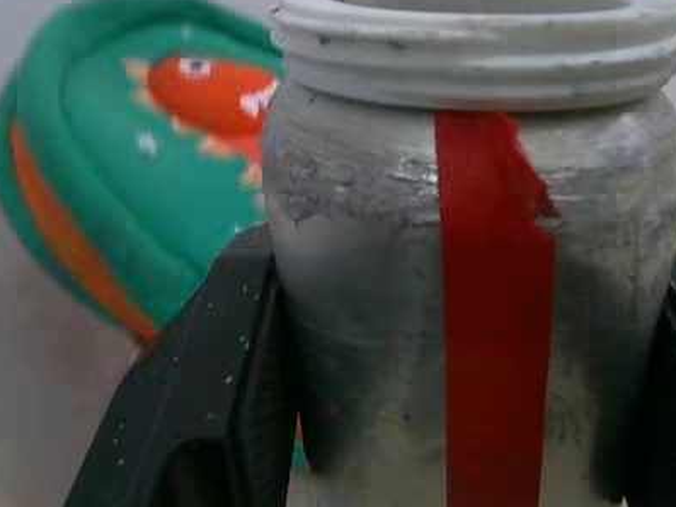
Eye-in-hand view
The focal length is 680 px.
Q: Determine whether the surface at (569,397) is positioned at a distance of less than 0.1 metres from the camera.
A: yes
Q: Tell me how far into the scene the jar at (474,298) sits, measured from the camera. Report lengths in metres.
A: It's roughly 0.061 metres from the lens.
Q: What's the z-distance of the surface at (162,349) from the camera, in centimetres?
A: Estimated at 7.0 centimetres.
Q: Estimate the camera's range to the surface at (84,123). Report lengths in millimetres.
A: Somewhere near 308 millimetres.
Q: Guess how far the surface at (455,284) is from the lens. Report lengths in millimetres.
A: About 60 millimetres.
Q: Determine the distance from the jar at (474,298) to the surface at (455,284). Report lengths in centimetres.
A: Roughly 0.2 centimetres in a straight line.
